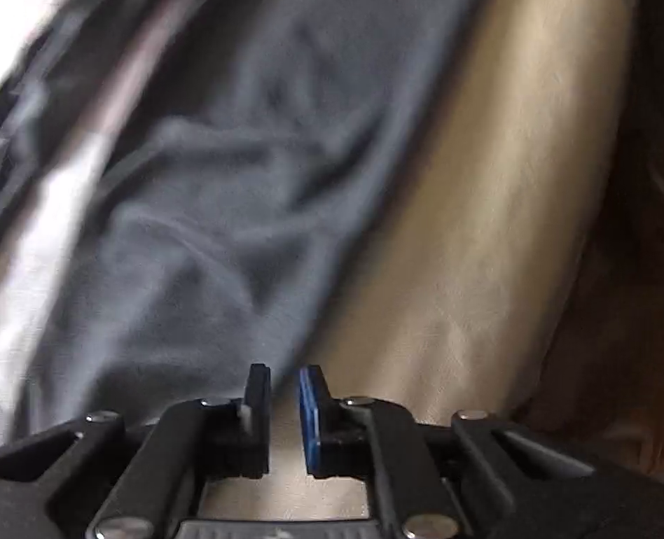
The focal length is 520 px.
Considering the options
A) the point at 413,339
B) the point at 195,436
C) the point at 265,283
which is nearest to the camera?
the point at 195,436

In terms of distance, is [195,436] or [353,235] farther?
[353,235]

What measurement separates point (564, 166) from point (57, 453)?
0.18 meters

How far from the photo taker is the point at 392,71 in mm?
216

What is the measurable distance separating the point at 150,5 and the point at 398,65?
18.3cm

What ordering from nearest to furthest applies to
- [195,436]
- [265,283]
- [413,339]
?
1. [195,436]
2. [413,339]
3. [265,283]

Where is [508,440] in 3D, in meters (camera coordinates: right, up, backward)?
(0.033, -0.032, -0.090)

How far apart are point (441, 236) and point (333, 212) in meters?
0.04

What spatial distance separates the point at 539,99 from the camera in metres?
0.19

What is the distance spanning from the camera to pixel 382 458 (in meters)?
0.08

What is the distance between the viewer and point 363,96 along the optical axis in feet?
0.71

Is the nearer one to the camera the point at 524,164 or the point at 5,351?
the point at 524,164

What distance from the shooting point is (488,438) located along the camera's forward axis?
3.49 inches

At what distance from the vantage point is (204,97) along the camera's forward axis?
25.1 cm

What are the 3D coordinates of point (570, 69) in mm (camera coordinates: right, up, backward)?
(101, 81, -189)

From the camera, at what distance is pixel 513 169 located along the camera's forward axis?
0.19m

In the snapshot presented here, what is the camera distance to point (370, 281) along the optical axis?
19.3 cm

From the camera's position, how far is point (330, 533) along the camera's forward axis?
6.2 cm

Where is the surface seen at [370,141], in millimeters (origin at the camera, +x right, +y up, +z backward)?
(16, 52, -210)

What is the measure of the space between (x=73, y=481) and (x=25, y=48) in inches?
17.95

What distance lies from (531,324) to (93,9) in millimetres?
358

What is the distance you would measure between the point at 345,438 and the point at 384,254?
0.10 meters

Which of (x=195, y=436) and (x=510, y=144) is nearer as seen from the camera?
(x=195, y=436)
